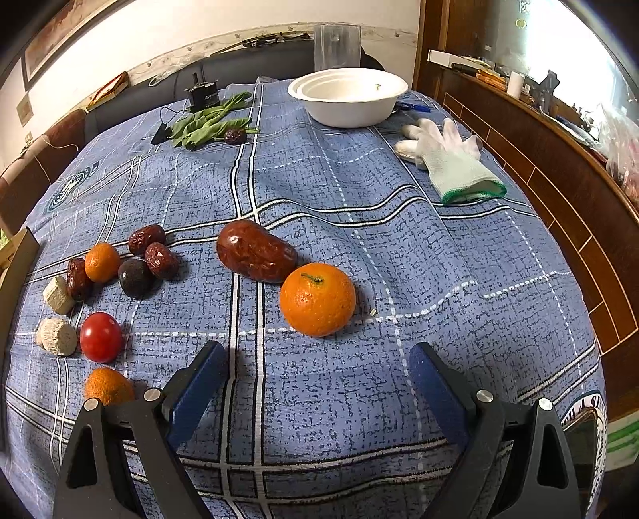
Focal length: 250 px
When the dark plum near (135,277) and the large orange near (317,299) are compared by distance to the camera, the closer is the large orange.
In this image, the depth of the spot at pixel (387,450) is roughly 8.2 centimeters.
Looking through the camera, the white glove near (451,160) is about 18.0 centimeters away.
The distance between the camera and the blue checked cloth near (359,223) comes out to 16.4 centimeters.
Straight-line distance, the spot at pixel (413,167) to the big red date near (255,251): 17.5 centimeters.
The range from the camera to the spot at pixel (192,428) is 6.6 centimeters.
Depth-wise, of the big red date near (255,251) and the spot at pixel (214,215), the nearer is the big red date near (255,251).
